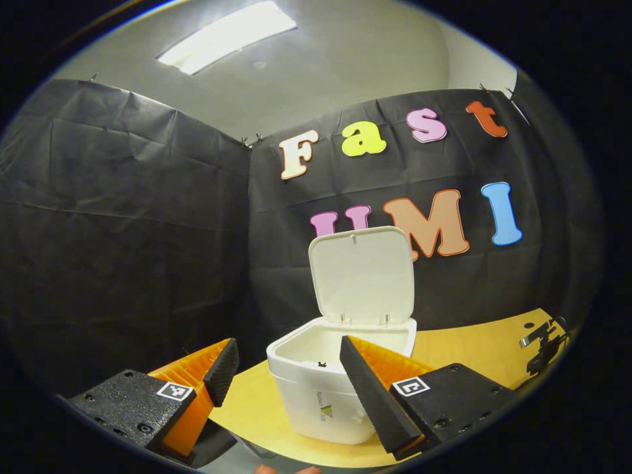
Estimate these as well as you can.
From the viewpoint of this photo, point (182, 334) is 63.6 centimeters away.
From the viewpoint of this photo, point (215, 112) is 165.3 centimeters away.
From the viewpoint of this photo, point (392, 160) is 85.7 centimeters away.
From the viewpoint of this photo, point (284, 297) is 108.2 centimeters away.
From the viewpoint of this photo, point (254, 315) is 112.0 centimeters away.
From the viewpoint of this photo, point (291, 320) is 106.5 centimeters away.
